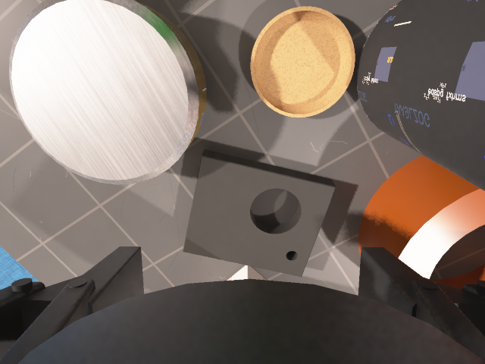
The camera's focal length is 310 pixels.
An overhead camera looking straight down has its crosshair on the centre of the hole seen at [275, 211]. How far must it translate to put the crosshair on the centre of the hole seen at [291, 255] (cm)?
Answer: 3.2
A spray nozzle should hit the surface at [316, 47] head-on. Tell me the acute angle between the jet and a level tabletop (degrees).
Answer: 90
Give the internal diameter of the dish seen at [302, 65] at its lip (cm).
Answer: 4.8
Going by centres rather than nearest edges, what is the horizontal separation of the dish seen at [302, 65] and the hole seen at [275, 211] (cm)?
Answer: 8.0
